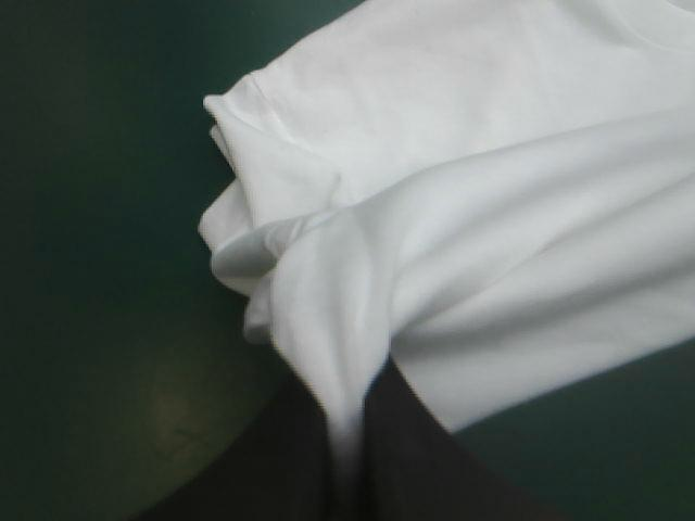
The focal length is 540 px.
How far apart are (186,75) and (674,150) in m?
0.244

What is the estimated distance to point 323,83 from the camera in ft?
0.894

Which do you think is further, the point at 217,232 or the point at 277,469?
the point at 217,232

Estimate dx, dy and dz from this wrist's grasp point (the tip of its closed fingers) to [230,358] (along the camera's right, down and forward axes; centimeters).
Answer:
(-5.8, 3.1, 14.8)

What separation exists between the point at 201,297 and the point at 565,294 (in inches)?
6.82

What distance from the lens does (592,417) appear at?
0.250 m

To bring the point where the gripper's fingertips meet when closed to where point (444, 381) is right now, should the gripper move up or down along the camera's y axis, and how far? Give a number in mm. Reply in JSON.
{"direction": "down", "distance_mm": 33}

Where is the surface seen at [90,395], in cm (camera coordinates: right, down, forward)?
(-12.6, 8.1, 27.0)

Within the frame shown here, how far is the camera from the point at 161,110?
285mm

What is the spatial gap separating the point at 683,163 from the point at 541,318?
0.101m

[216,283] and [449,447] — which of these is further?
[216,283]

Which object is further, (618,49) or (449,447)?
(618,49)

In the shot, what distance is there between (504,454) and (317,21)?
0.234 m

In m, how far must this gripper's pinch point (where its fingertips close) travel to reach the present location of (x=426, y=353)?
0.119

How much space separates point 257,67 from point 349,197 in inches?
3.57

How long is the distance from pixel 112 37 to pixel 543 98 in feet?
0.747

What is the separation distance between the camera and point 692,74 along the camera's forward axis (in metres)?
0.266

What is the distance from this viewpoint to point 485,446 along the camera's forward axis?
0.820ft

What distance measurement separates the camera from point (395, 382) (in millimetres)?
95

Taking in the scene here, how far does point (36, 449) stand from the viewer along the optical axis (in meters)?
0.269

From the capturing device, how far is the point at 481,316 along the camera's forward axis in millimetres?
232

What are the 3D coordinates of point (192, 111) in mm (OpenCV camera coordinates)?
(-79, -65, 284)

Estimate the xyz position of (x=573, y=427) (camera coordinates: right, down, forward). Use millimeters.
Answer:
(106, 89, 250)

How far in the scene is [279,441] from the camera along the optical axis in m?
0.076

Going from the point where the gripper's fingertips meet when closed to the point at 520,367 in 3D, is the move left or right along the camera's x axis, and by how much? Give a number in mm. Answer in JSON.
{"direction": "right", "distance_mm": 78}
